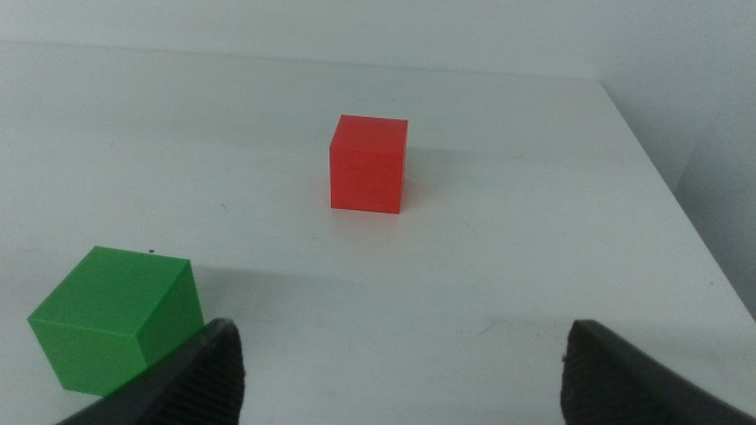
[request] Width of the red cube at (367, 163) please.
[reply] 0.051 m
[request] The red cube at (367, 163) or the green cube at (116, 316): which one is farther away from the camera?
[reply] the red cube
